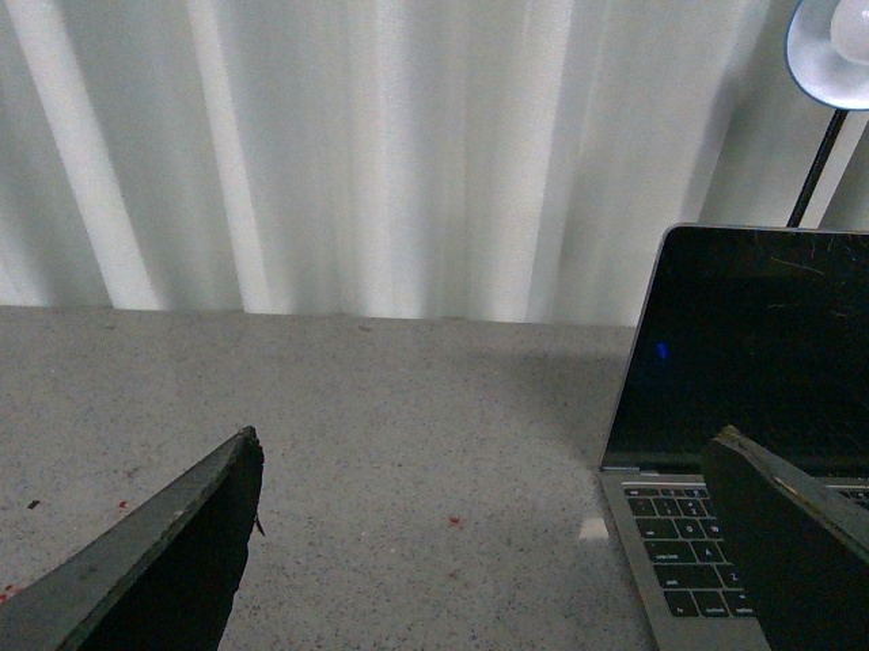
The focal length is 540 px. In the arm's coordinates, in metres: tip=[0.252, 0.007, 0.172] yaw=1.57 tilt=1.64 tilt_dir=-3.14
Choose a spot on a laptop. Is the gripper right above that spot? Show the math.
Laptop: at (733, 408)
Going straight down, the gripper lands: below the picture
Offset right in the picture ≈ 0.218 m
Offset up in the picture ≈ 0.251 m
Picture right, in the arm's axes = (cos(yaw), sin(yaw)) = (cos(1.57), sin(1.57)) = (0.001, 1.000)
Picture up, in the arm's axes = (-sin(yaw), cos(yaw)) = (-1.000, 0.001)
Move = offset right × picture right + offset up × picture up = 0.218 × (0.001, 1.000) + 0.251 × (-1.000, 0.001) = (-0.251, 0.218) m
New position = tip + move = (0.252, 0.007) + (-0.251, 0.218) = (0.001, 0.225) m
Distance to move = √((-0.251)² + 0.218²) = 0.332 m
Lined up (within 0.02 m)? 0.332 ≥ 0.02, so no
